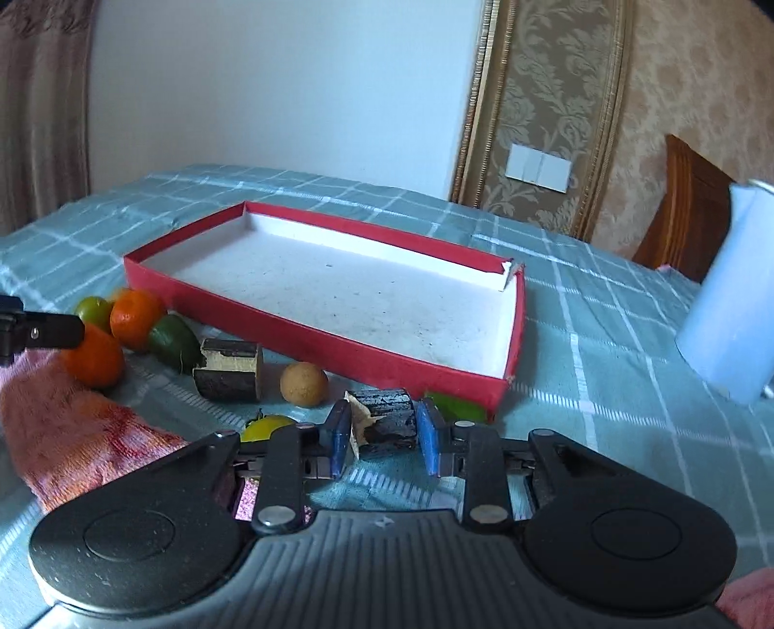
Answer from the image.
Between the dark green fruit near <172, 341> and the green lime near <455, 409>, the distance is 0.173 m.
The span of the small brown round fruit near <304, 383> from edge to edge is 0.027 m.
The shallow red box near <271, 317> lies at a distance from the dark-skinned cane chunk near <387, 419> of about 0.109 m.
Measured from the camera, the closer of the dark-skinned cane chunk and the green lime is the dark-skinned cane chunk.
